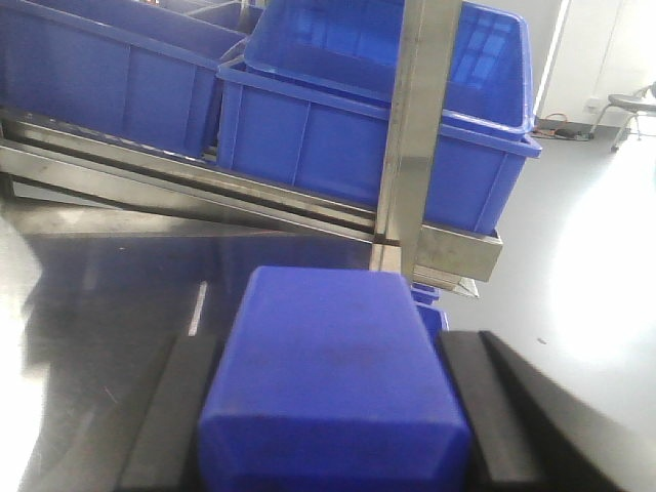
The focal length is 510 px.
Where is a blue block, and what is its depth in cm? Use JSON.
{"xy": [331, 399], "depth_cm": 8.0}
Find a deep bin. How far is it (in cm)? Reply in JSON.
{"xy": [331, 45], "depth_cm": 100.5}
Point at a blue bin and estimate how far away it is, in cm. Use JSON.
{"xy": [124, 69], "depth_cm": 77.0}
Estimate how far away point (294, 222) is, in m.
0.755
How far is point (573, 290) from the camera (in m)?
2.433
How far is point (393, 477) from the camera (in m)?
0.077
